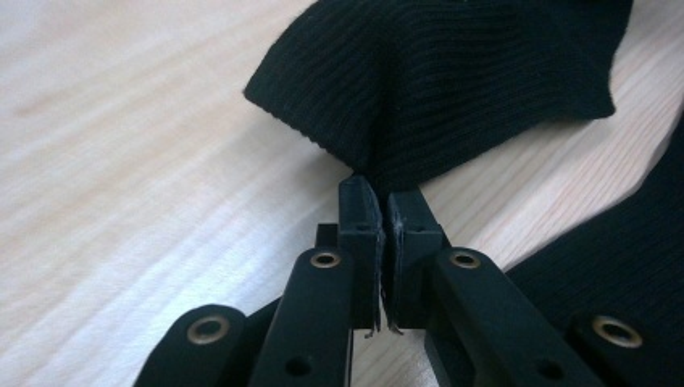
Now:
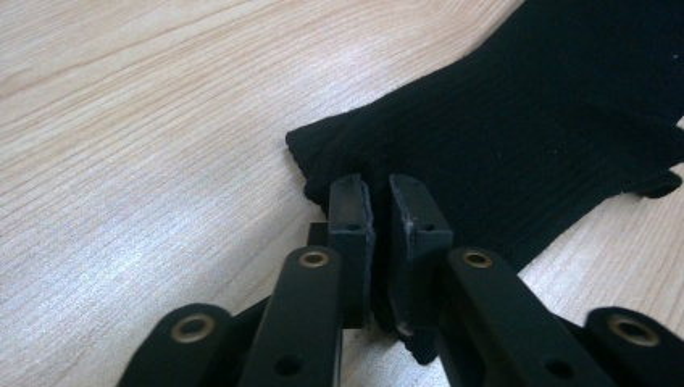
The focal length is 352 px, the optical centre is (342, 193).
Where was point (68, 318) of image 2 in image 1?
[65, 264]
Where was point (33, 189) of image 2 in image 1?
[53, 171]
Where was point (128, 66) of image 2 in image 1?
[131, 78]
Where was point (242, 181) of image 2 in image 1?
[210, 155]
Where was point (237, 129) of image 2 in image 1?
[210, 116]
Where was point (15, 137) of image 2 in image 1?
[46, 136]
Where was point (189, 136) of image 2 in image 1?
[171, 124]
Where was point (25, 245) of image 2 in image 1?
[42, 212]
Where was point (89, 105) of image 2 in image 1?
[99, 108]
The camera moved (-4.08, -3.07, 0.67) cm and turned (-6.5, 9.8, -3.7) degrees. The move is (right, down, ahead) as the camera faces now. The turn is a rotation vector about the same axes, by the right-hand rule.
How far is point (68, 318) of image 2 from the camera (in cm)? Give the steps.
Same point in image 1: (65, 264)
Lens distortion: small
Without the rotation = (65, 264) rotated by (6.5, -9.8, 3.7) degrees = (-47, 209)
Parallax in x = -47 - 68 = -115 px
Pixels from centre = -47 - 342 = -389 px
Depth = (focal length * move right - pixels from centre * move ahead) / parallax = (352 * (-4.08) - (-389) * 0.67) / (-115) = (-1436.16 - (-260.63)) / (-115) = -1175.53 / (-115) = 10.2 cm
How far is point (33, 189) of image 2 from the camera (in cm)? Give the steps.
Same point in image 1: (53, 171)
Lens distortion: small
Without the rotation = (53, 171) rotated by (6.5, -9.8, 3.7) degrees = (-69, 98)
Parallax in x = -69 - 33 = -102 px
Pixels from centre = -69 - 342 = -411 px
Depth = (focal length * move right - pixels from centre * move ahead) / parallax = (352 * (-4.08) - (-411) * 0.67) / (-102) = (-1436.16 - (-275.37)) / (-102) = -1160.79 / (-102) = 11.4 cm
